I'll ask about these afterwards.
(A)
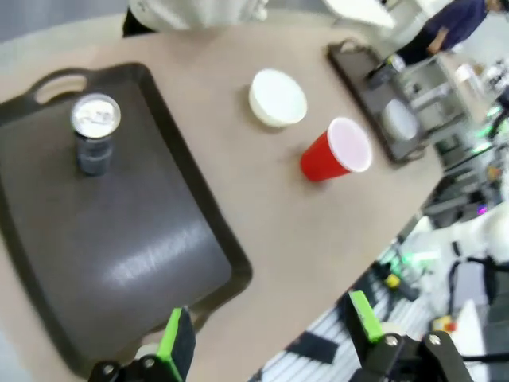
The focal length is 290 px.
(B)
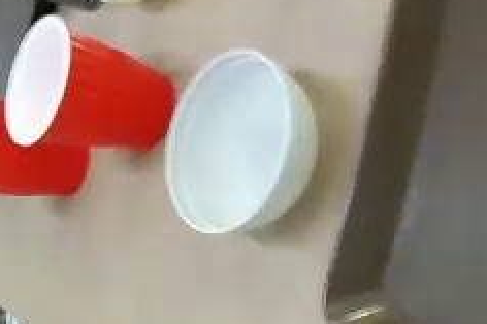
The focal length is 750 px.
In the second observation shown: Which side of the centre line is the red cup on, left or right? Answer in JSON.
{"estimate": "left"}
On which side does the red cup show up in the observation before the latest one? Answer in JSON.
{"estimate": "right"}
